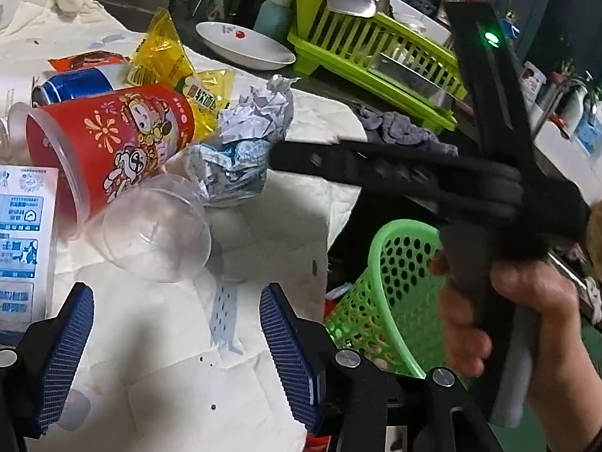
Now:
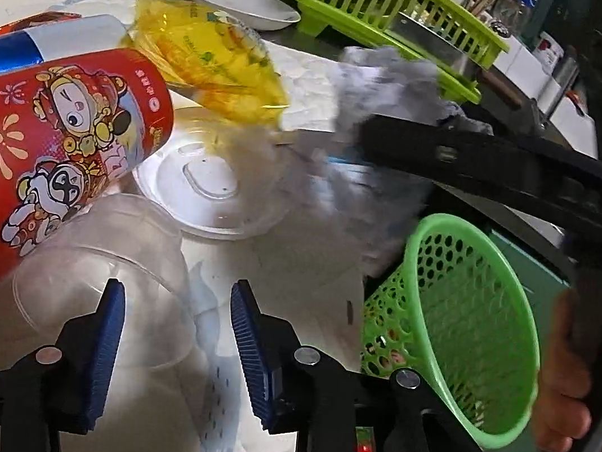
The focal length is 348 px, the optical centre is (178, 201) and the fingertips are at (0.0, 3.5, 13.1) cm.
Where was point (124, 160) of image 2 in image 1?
[166, 150]
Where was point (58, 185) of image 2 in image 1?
[134, 160]
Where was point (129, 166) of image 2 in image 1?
[169, 154]
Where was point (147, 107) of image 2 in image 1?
[180, 120]
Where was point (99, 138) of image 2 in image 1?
[155, 136]
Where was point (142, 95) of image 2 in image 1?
[177, 113]
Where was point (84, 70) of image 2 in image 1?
[144, 96]
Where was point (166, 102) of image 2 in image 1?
[190, 118]
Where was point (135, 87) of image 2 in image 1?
[173, 108]
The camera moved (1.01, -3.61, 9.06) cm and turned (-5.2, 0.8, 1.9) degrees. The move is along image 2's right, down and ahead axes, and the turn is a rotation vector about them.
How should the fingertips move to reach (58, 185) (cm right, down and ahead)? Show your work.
In image 1: (134, 160)
Lens distortion: small
Corrected for the turn = (134, 160) rotated by (5.2, -0.8, -1.9) degrees = (126, 129)
Disparity in x = 126 - 58 = 68 px
Pixels from centre = 126 - 178 = -52 px
Depth = (focal length * move right - pixels from centre * move ahead) / disparity = (348 * 1.01 - (-52) * 9.06) / 68 = (351.48 - (-471.12)) / 68 = 822.6 / 68 = 12.1 cm
Right of the camera = (x - centre x) * depth / focal length = (58 - 178) * 12.1 / 348 = -4.2 cm
Down from the camera = (y - centre y) * depth / focal length = (185 - 201) * 12.1 / 348 = -0.6 cm
Offset = (right, down, depth) - fingertips = (-4.2, -0.6, 12.1) - (0.0, 3.5, 13.1) = (-4.2, -4.1, -1.0) cm
Between the fingers? no
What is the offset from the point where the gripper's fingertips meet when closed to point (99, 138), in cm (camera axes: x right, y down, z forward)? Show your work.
In image 1: (155, 136)
Lens distortion: small
Corrected for the turn = (155, 136) rotated by (5.2, -0.8, -1.9) degrees = (147, 103)
Disparity in x = 147 - 99 = 48 px
Pixels from centre = 147 - 178 = -31 px
Depth = (focal length * move right - pixels from centre * move ahead) / disparity = (348 * 1.01 - (-31) * 9.06) / 48 = (351.48 - (-280.86)) / 48 = 632.34 / 48 = 13.2 cm
Right of the camera ≈ -3.1 cm
Down from the camera ≈ -2.5 cm
Offset = (right, down, depth) - fingertips = (-3.1, -2.5, 13.2) - (0.0, 3.5, 13.1) = (-3.1, -6.0, 0.1) cm
Between the fingers? no
